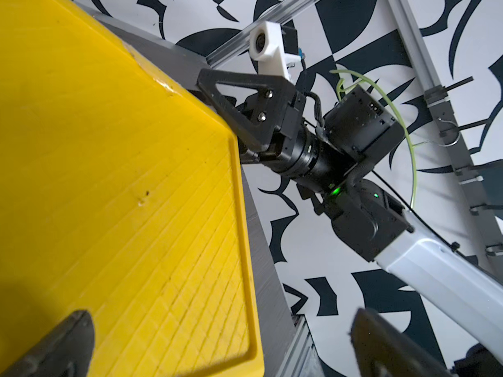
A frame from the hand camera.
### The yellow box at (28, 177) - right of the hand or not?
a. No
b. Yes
a. No

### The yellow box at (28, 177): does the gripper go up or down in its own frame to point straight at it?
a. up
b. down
a. up

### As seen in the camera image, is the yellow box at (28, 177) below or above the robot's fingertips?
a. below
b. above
b. above

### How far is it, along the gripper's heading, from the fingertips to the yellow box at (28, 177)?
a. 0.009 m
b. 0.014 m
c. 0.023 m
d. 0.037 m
d. 0.037 m

